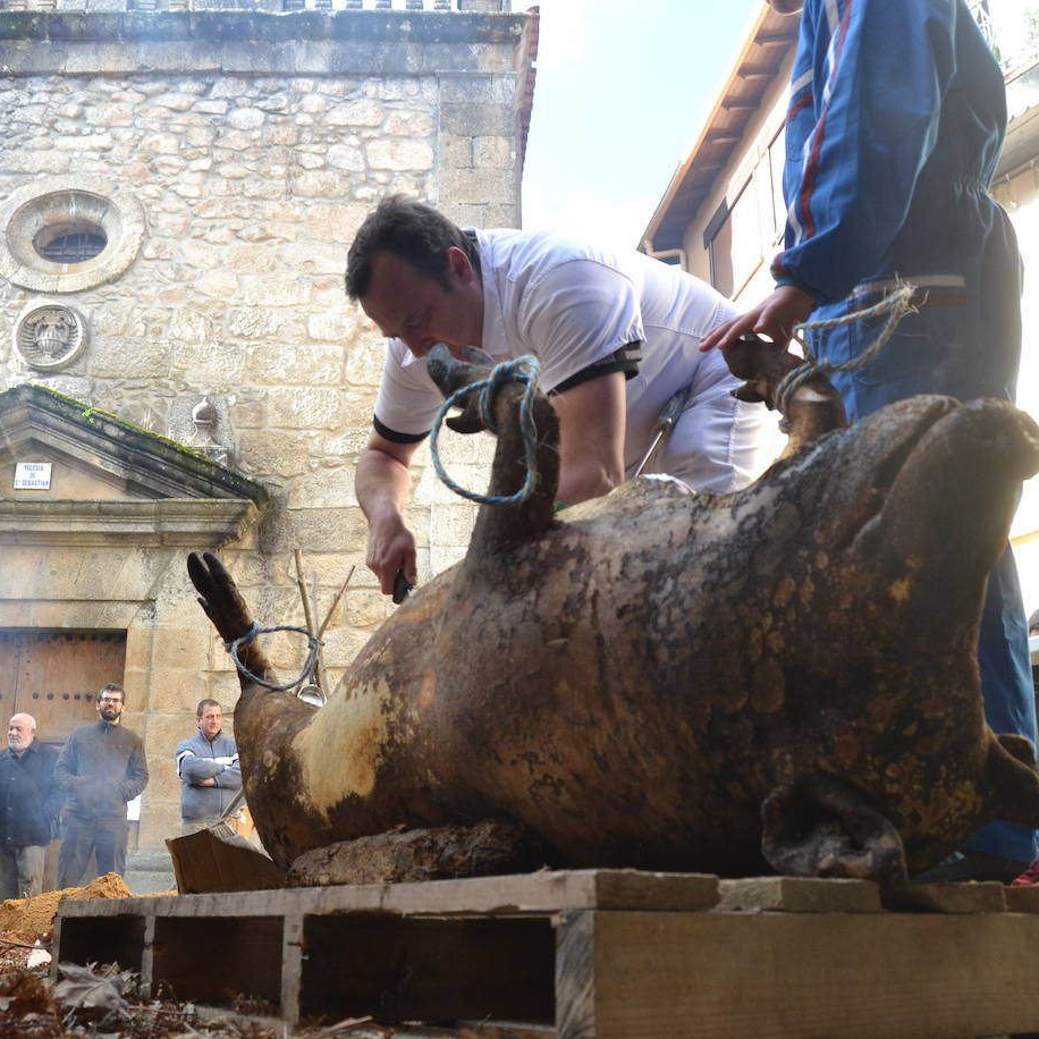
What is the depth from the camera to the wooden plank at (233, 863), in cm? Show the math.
Edges: (175, 880), (284, 872)
Real span parallel to the image plane ≈ 23.8 cm
Apparent span = sqrt((284 - 175)^2 + (880 - 872)^2) = 109 px
Focal length ≈ 1150 px
Depth = focal length * real span / apparent span = 1150 * 23.8 / 109 = 251.1 cm
